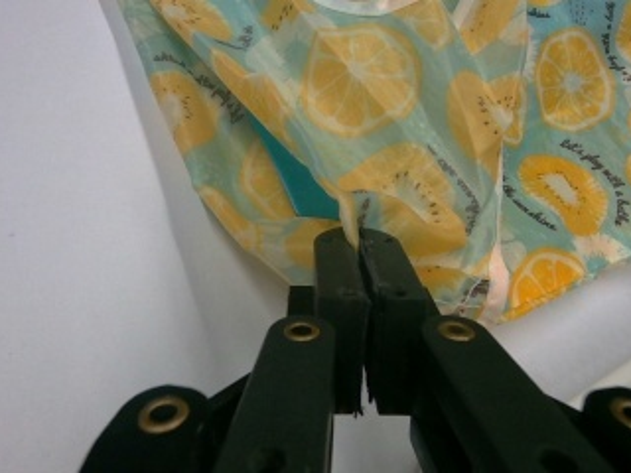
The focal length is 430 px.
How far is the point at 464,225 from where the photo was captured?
0.13 m

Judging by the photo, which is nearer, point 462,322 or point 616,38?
point 462,322

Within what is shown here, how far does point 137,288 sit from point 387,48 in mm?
121

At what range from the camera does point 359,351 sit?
8.1cm

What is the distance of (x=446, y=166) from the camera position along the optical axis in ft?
0.45

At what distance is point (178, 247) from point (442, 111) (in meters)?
0.10

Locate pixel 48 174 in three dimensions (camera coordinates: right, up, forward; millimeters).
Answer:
(-97, 23, 154)

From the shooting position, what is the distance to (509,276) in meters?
0.18

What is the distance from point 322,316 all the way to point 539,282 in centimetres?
14.1

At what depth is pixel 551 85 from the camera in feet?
0.75

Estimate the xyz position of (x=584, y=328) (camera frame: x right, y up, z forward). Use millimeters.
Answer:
(117, -40, 185)

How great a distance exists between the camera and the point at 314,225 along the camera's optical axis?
0.14 m

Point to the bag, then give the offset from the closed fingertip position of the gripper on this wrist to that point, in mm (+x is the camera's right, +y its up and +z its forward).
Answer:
[395,211], offset (13, 13, 5)

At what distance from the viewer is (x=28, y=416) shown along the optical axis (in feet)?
0.37

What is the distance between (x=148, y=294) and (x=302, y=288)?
6.8 centimetres

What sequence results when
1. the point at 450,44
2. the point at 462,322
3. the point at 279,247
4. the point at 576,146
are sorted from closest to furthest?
the point at 462,322, the point at 279,247, the point at 450,44, the point at 576,146

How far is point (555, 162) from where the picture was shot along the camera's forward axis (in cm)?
21.8

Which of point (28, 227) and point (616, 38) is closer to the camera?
point (28, 227)
